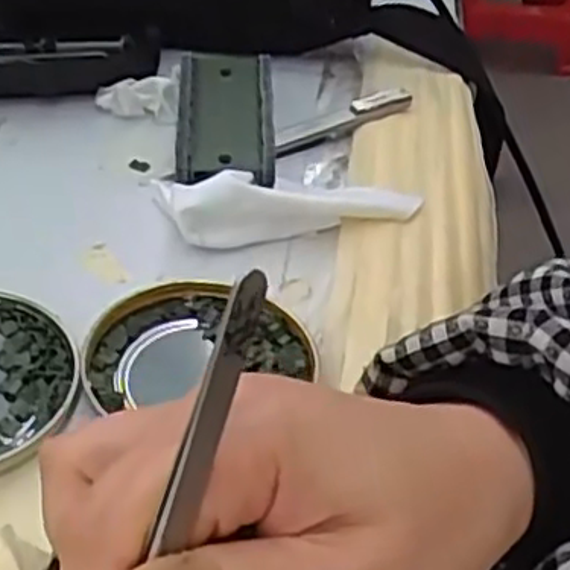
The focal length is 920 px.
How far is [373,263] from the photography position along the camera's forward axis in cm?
36.7

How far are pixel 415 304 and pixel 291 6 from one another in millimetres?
219

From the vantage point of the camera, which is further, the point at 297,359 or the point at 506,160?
the point at 506,160

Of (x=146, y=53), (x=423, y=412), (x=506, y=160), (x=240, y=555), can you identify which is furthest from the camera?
(x=506, y=160)

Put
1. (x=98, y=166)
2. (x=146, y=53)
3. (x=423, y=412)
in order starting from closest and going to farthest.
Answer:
1. (x=423, y=412)
2. (x=98, y=166)
3. (x=146, y=53)

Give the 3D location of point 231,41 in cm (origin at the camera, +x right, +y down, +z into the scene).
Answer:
(-2.9, -13.2, 49.7)

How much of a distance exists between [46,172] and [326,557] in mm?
260

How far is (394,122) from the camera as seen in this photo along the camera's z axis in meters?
0.45

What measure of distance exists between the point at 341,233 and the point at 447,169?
0.249 ft

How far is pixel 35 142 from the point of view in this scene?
0.42m

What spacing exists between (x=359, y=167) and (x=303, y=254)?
59mm

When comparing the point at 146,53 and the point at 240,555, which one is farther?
the point at 146,53

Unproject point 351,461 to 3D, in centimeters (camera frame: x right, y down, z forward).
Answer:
(1.5, 4.0, 21.2)

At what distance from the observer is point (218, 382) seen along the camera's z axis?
18.8 centimetres

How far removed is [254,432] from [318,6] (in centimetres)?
35.7

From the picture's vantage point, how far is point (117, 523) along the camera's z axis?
19.5 centimetres

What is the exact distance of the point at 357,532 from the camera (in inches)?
8.13

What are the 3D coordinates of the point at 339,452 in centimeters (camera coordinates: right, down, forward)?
(1.2, 3.8, 21.2)

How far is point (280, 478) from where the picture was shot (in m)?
0.20

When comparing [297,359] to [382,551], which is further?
[297,359]

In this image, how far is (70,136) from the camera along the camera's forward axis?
0.42 metres

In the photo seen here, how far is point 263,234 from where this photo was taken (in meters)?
0.38

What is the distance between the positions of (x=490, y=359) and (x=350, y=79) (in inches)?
10.38
